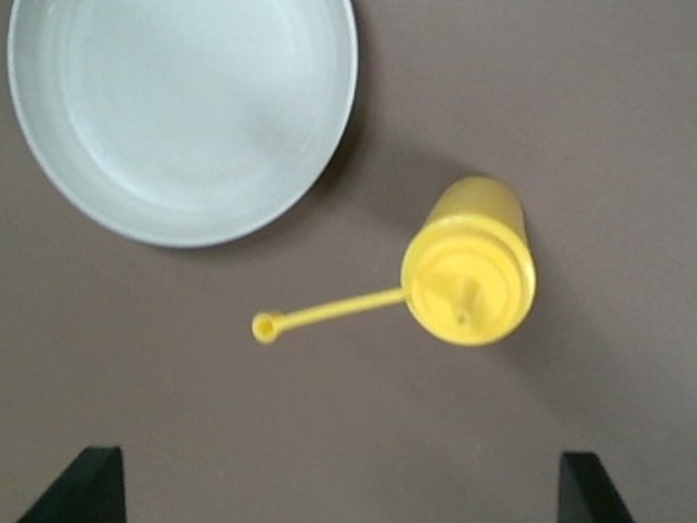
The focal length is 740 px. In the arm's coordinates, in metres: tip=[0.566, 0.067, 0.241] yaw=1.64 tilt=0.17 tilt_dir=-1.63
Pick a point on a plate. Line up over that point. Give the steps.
Plate: at (186, 41)
Where the gripper would land: (449, 265)
Offset right in the image ≈ -0.144 m
Offset up in the image ≈ 0.125 m
Image right, in the arm's axes = (cos(yaw), sin(yaw)) = (cos(1.64), sin(1.64)) = (-0.069, 0.998)
Image up, in the arm's axes = (-sin(yaw), cos(yaw)) = (-0.998, -0.069)
Move = offset right × image right + offset up × image up = -0.144 × (-0.069, 0.998) + 0.125 × (-0.998, -0.069) = (-0.115, -0.152) m
New position = tip + move = (0.566, 0.067) + (-0.115, -0.152) = (0.451, -0.085) m
Distance to move = √((-0.115)² + (-0.152)²) = 0.191 m
Lined up before moving (within 0.02 m)? 0.191 ≥ 0.02, so no
